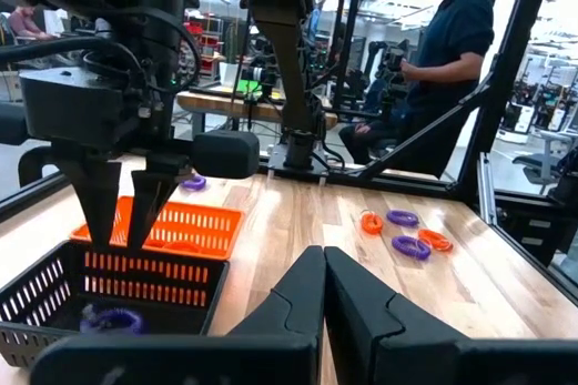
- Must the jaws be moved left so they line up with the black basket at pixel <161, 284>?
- yes
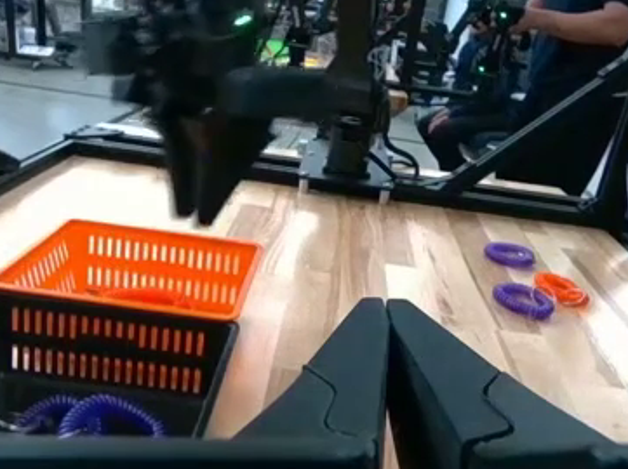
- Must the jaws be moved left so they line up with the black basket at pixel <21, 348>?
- yes
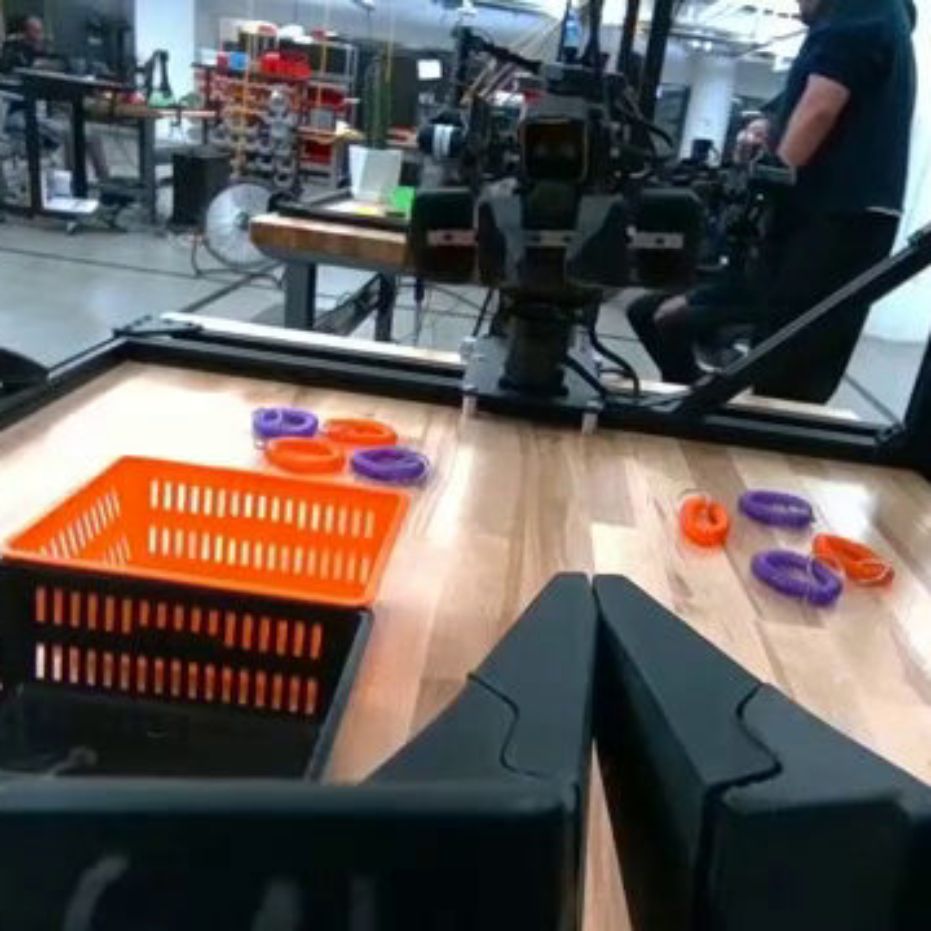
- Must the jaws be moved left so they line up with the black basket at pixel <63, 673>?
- yes
